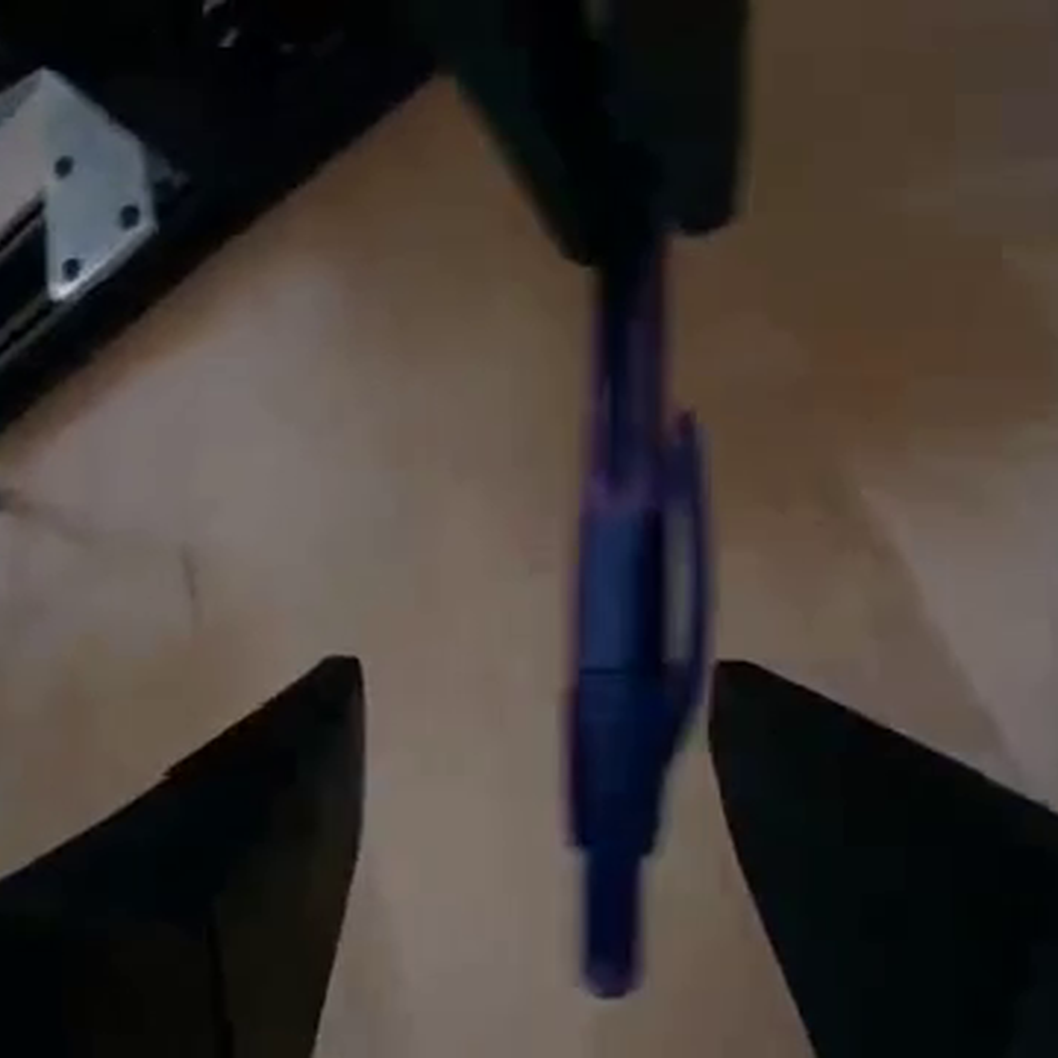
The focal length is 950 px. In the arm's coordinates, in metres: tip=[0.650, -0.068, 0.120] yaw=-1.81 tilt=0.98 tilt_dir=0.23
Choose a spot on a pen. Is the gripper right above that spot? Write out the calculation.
Pen: pixel (630, 630)
Where the gripper would land: (552, 713)
Error right in the picture ≈ 0.010 m
Error up in the picture ≈ 0.008 m
Picture right, in the arm's axes = (cos(yaw), sin(yaw)) = (cos(-1.81), sin(-1.81)) = (-0.237, -0.972)
Picture up, in the arm's axes = (-sin(yaw), cos(yaw)) = (0.972, -0.237)
Move = error right · picture right + error up · picture up = 0.010 · (-0.237, -0.972) + 0.008 · (0.972, -0.237) = (0.005, -0.012) m
Goal = tip + move = (0.650, -0.068) + (0.005, -0.012) = (0.655, -0.080) m
Distance to move = √(0.005² + (-0.012)²) = 0.013 m
Lined up (within 0.02 m)? 0.013 < 0.02, so yes
